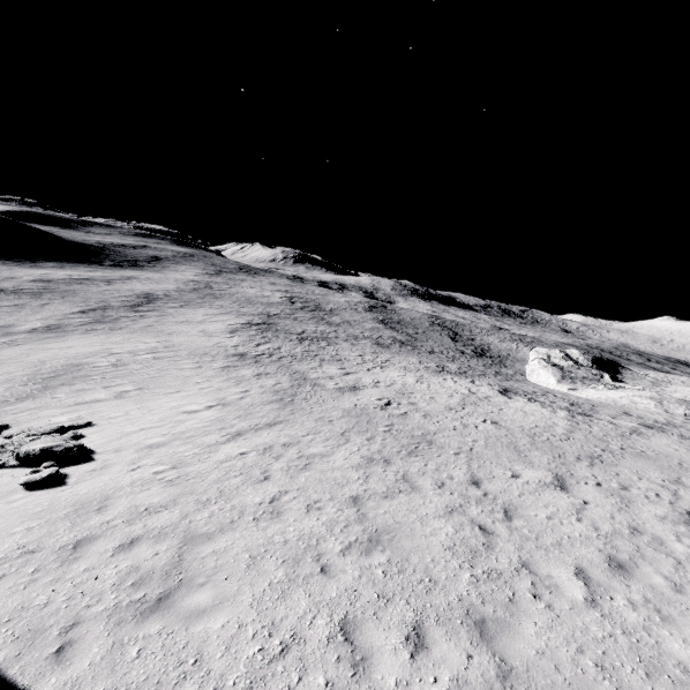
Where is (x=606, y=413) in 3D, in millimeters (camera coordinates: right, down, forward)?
(18418, 4883, 26522)

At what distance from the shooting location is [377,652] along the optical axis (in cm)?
542

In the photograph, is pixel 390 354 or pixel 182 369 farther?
pixel 390 354

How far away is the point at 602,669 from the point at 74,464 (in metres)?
13.9

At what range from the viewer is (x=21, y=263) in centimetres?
7188

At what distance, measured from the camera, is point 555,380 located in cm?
4479

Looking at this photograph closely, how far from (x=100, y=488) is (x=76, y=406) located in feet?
35.8

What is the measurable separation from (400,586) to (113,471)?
30.0 ft

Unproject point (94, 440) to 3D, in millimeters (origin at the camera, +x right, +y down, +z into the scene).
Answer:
(-9578, 3643, 13785)

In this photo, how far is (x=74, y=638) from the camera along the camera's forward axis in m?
5.41

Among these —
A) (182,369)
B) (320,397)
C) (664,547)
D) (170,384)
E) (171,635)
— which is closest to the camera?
(171,635)

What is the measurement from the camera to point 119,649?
5259mm

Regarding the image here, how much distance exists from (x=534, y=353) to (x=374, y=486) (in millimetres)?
51169

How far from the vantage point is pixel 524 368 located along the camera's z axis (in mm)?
61982

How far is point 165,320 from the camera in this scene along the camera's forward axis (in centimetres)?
4750

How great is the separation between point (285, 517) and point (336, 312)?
69606 millimetres

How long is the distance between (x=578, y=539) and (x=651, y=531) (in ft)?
7.80

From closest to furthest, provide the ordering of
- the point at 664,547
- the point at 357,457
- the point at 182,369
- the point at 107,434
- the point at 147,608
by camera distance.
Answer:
1. the point at 147,608
2. the point at 664,547
3. the point at 357,457
4. the point at 107,434
5. the point at 182,369

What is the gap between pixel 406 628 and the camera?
586 centimetres

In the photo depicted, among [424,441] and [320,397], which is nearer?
[424,441]

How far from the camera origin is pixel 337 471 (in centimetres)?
1146

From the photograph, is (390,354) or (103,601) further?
(390,354)

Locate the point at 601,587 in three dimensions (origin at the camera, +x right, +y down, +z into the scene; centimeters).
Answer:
(493, 468, 719)
